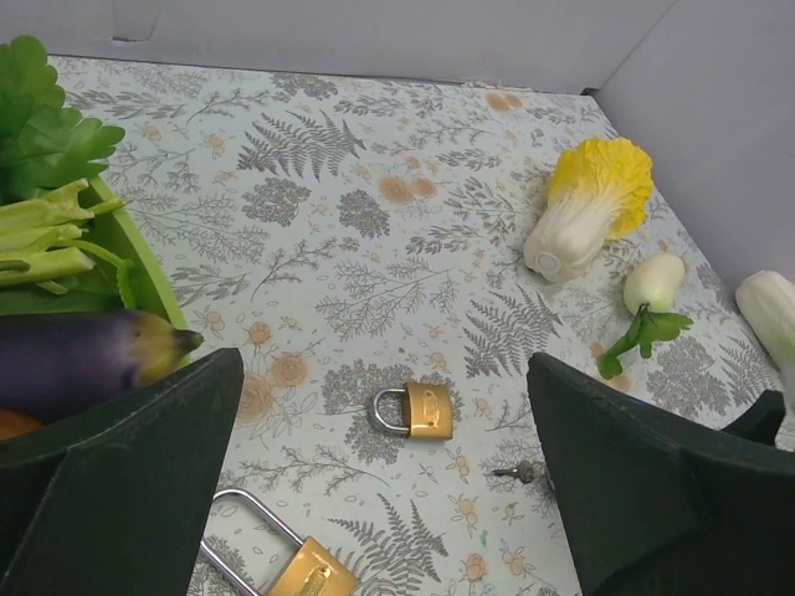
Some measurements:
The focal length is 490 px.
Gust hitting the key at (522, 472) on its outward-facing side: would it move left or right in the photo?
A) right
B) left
B)
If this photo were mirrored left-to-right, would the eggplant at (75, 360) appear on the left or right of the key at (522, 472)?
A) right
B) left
A)
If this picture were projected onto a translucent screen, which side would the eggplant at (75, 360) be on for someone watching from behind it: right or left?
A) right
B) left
A)
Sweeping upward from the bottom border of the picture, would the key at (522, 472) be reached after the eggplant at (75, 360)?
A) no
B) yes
A)
